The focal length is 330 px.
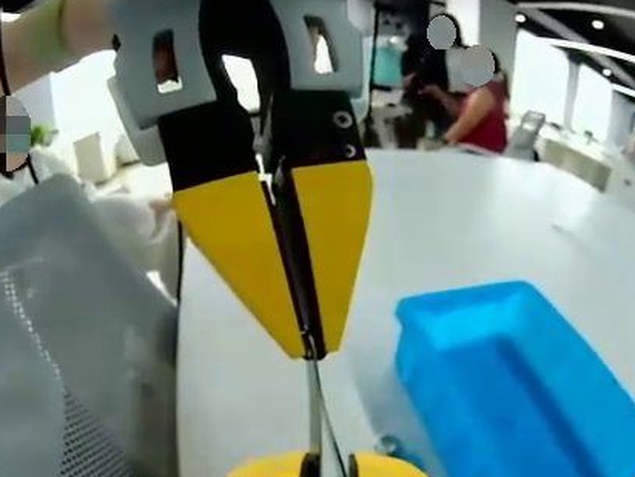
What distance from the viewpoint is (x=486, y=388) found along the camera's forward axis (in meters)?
0.192

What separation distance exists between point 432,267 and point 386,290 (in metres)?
0.071

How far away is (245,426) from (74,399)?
108 mm

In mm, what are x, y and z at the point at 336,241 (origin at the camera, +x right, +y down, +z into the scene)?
(5, 1, 79)

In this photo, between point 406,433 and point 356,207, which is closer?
point 356,207

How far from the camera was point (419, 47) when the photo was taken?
1772 millimetres

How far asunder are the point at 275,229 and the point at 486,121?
1.856m

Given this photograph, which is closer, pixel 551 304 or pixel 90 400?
pixel 90 400

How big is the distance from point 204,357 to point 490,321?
0.225 metres

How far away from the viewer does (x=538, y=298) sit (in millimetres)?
205

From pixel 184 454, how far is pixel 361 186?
0.591 ft

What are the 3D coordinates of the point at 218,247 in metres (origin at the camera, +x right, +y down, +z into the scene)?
(-0.022, 0.002, 0.070)

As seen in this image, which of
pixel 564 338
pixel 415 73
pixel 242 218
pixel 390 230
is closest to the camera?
pixel 242 218

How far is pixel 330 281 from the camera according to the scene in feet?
0.253

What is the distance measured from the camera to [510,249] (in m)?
0.381

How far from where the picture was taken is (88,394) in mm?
144

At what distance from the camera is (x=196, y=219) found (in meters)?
0.070

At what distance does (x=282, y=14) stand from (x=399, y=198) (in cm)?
45.2

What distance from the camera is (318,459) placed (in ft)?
0.305

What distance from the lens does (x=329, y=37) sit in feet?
0.287

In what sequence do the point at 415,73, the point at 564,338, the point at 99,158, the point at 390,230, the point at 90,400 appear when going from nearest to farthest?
the point at 90,400 → the point at 564,338 → the point at 390,230 → the point at 415,73 → the point at 99,158

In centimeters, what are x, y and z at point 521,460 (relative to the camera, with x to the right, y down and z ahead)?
(12.8, 13.2, 13.8)
